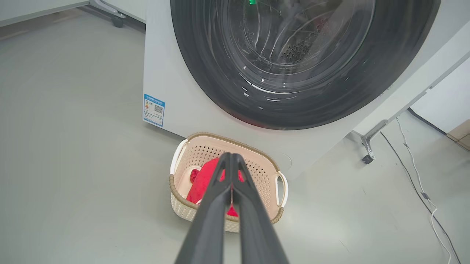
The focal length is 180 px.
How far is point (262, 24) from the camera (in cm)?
39.0
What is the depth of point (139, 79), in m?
0.73
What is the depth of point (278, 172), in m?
0.49
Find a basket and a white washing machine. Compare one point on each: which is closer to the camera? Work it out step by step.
Basket: at (204, 146), depth ≈ 51.0 cm
White washing machine: at (268, 70), depth ≈ 44.0 cm
Compare the depths: 44.0 < 51.0
Answer: white washing machine
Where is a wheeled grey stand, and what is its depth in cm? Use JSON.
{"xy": [366, 138], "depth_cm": 109.5}
